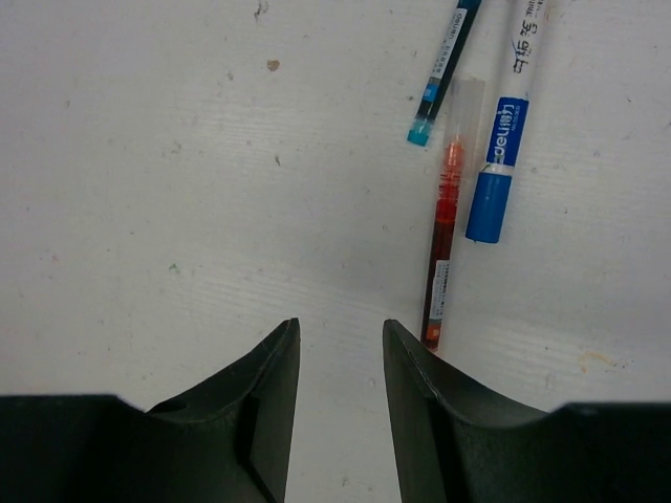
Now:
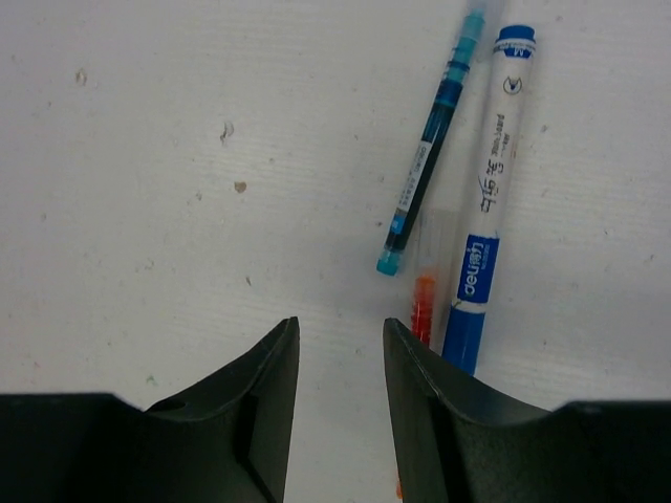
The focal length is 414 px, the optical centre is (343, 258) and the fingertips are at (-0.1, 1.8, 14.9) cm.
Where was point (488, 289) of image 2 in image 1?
[516, 151]
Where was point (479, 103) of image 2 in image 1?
out of view
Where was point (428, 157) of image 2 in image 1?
[463, 24]
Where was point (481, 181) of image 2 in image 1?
[515, 43]
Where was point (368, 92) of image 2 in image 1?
out of view
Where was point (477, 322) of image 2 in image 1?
[504, 184]
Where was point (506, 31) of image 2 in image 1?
out of view
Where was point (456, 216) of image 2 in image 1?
[487, 84]
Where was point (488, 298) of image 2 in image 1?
[515, 160]
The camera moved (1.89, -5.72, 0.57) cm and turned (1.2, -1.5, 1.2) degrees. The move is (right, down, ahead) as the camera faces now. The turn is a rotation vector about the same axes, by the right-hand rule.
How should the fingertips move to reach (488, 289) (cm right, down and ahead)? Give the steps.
Match in image 1: (516, 151)
Lens distortion: small
With the camera's turn undone = (516, 151) rotated by (-1.2, 1.5, -1.2) degrees = (526, 155)
Disparity in y = 155 - 289 = -134 px
Pixels from centre = 155 - 258 = -103 px
Depth = (focal length × move down - pixels from centre × move ahead) / disparity = (414 × (-5.72) - (-103) × 0.57) / (-134) = (-2368.08 - (-58.71)) / (-134) = -2309.37 / (-134) = 17.2 cm
Right of the camera = (x - centre x) × depth / focal length = (488 - 343) × 17.2 / 414 = 6.0 cm
Down from the camera = (y - centre y) × depth / focal length = (289 - 258) × 17.2 / 414 = 1.3 cm
Offset = (right, down, depth) - fingertips = (6.0, 1.3, 17.2) - (-0.1, 1.8, 14.9) = (6.1, -0.5, 2.3) cm
Would the fingertips close on that exact spot? no
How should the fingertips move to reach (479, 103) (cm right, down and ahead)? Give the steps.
Match in image 1: out of view, so can't triangulate
Estimated depth ≈ 17.1 cm
Right of the camera = (x - centre x) × depth / focal length = (479 - 343) × 17.1 / 414 = 5.6 cm
Down from the camera = (y - centre y) × depth / focal length = (103 - 258) × 17.1 / 414 = -6.4 cm
Offset = (right, down, depth) - fingertips = (5.6, -6.4, 17.1) - (-0.1, 1.8, 14.9) = (5.7, -8.2, 2.2) cm
Would the fingertips close on that exact spot? no
